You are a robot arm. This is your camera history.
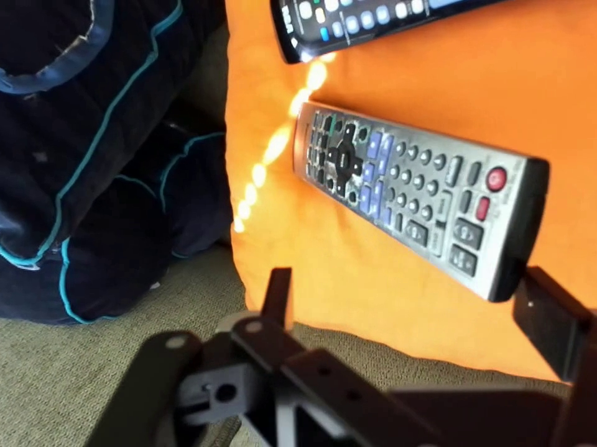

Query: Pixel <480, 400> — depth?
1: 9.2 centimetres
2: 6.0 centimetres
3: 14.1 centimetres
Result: 1: 9.2 centimetres
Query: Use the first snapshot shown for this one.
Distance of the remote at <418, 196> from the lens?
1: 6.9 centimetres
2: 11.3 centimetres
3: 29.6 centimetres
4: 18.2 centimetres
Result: 4: 18.2 centimetres
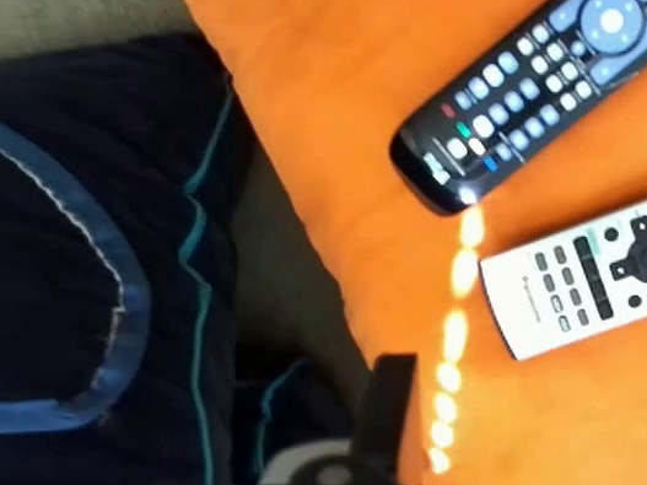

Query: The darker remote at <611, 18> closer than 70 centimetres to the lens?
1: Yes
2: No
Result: 1: Yes
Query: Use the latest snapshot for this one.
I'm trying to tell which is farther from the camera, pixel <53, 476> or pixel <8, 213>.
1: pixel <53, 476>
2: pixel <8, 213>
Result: 2: pixel <8, 213>
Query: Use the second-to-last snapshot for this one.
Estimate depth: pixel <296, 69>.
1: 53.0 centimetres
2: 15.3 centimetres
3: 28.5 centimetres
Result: 3: 28.5 centimetres
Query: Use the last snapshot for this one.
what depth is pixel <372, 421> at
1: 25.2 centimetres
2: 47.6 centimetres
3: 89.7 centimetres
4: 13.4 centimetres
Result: 4: 13.4 centimetres
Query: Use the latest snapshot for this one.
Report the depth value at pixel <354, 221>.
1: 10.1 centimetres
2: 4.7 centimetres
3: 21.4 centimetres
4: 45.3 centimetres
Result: 4: 45.3 centimetres
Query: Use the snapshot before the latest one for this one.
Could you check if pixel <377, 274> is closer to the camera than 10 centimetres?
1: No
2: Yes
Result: 1: No
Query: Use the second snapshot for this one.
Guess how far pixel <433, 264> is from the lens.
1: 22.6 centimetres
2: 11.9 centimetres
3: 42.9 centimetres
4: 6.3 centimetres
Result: 3: 42.9 centimetres
